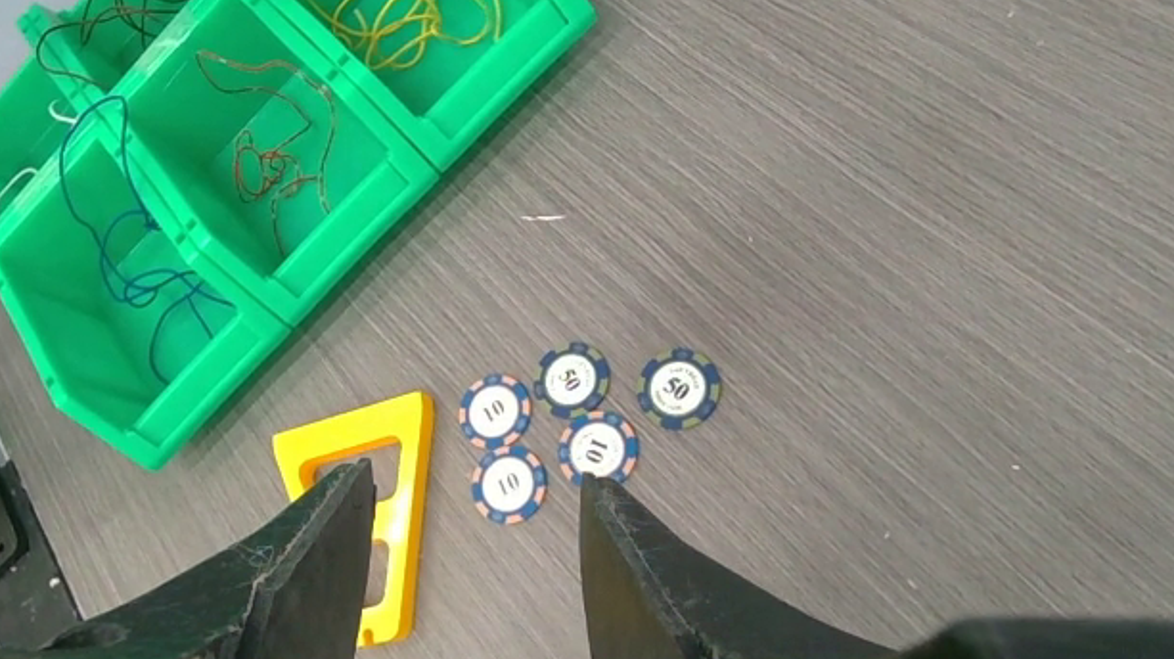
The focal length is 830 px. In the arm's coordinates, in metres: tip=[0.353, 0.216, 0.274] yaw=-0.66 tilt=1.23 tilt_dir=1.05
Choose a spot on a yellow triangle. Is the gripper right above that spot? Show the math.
Yellow triangle: at (345, 435)
Spot straight below the gripper: (691, 599)
Gap right in the image ≈ -0.180 m
Gap up in the image ≈ 0.091 m
Image right, in the arm's axes = (cos(yaw), sin(yaw)) = (cos(-0.66), sin(-0.66)) = (0.790, -0.613)
Image up, in the arm's axes = (-sin(yaw), cos(yaw)) = (0.613, 0.790)
Move = gap right · image right + gap up · image up = -0.180 · (0.790, -0.613) + 0.091 · (0.613, 0.790) = (-0.086, 0.182) m
New position = tip + move = (0.353, 0.216) + (-0.086, 0.182) = (0.267, 0.398) m
Distance to move = √((-0.086)² + 0.182²) = 0.201 m
Lined up (within 0.02 m)? 0.201 ≥ 0.02, so no
